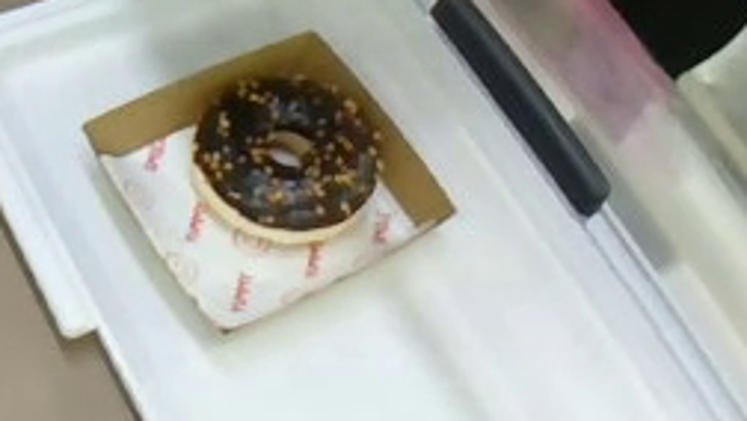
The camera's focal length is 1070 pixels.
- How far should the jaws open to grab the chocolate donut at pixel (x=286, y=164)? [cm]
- Looks like 9.1cm.
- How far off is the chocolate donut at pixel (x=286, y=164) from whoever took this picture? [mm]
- I'd estimate 522mm.
